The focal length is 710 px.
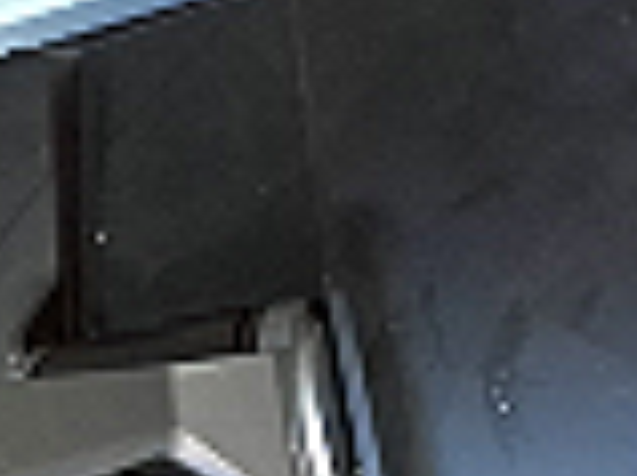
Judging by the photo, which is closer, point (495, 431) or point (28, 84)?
point (495, 431)

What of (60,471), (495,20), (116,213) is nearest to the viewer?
(60,471)

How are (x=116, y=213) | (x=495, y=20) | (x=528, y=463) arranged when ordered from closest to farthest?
(x=528, y=463) < (x=495, y=20) < (x=116, y=213)

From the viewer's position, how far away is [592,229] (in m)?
0.391

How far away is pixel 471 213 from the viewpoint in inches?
16.12

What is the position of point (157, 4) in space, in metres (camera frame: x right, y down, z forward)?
(-0.171, -0.245, 0.744)

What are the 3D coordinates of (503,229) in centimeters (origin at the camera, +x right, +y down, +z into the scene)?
(10.1, -0.4, 40.3)

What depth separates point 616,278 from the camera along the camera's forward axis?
38.3cm

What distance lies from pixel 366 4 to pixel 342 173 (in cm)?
11.1

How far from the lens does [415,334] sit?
15.76 inches

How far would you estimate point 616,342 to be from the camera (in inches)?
14.78

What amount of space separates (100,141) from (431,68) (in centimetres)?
25.2

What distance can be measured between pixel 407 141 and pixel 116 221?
0.702 feet

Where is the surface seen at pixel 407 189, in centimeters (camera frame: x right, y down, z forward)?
(5.0, -2.8, 42.2)

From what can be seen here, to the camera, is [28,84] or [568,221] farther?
[28,84]

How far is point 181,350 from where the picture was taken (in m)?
0.349

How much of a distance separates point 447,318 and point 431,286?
2.0 cm

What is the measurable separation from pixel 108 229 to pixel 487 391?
0.282m

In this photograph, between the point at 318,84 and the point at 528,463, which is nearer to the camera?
the point at 528,463

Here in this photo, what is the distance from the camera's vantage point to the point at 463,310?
39.7 cm

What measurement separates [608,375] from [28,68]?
441 mm

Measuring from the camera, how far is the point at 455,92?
42.9cm

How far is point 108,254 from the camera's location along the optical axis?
493mm
